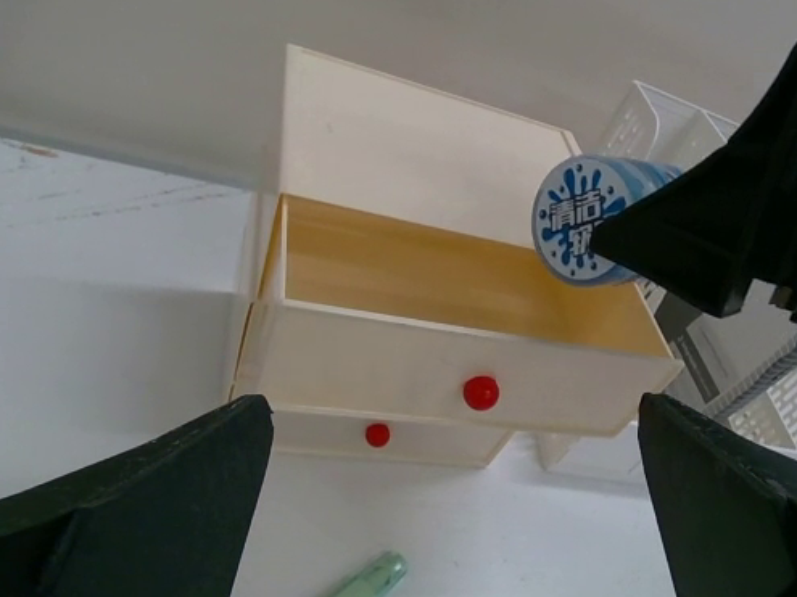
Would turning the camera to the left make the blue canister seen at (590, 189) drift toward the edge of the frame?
yes
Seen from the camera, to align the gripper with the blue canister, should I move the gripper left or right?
right
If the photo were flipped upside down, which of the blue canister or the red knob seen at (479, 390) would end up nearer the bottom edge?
the blue canister
